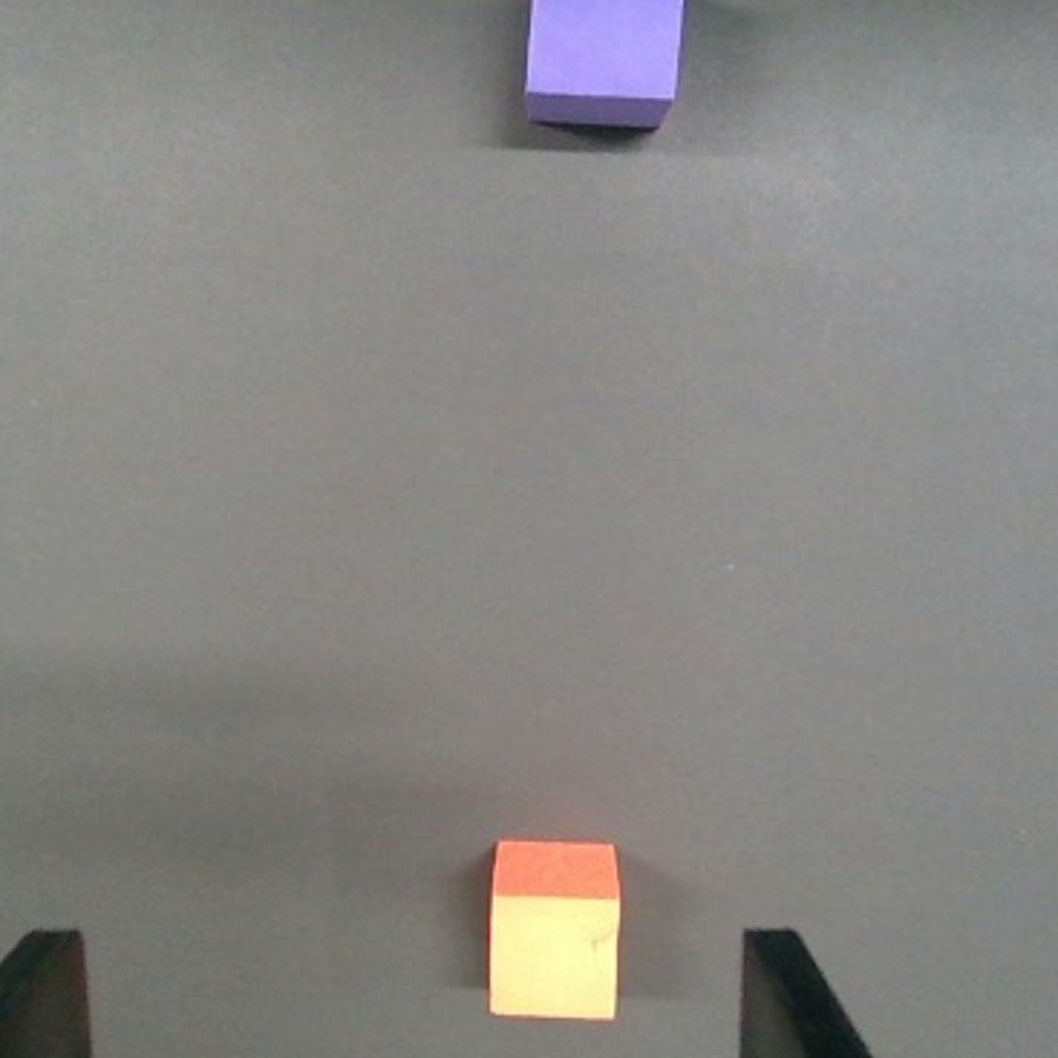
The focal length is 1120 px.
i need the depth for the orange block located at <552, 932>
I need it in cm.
52.3
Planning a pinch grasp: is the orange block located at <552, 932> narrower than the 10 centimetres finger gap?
yes
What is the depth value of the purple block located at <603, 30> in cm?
44.8
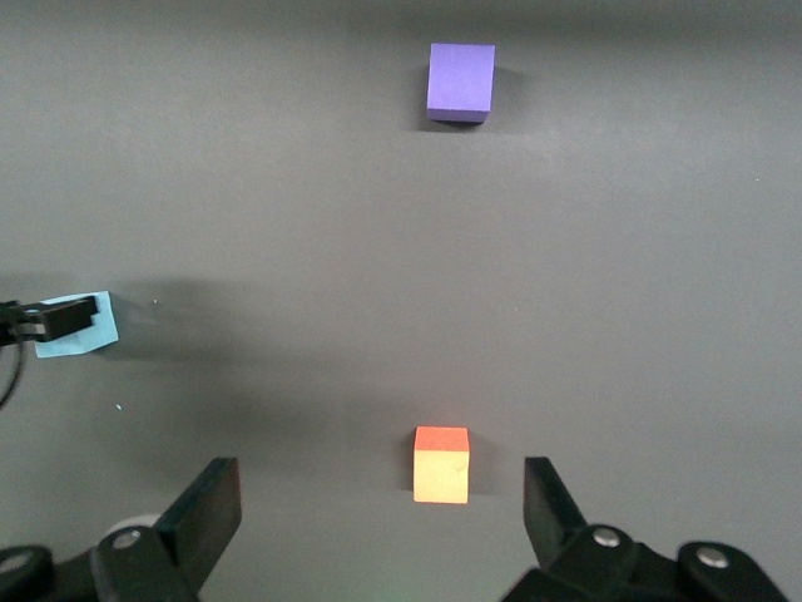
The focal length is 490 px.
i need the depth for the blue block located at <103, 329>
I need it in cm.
57.5
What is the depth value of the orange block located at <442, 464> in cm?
52.8
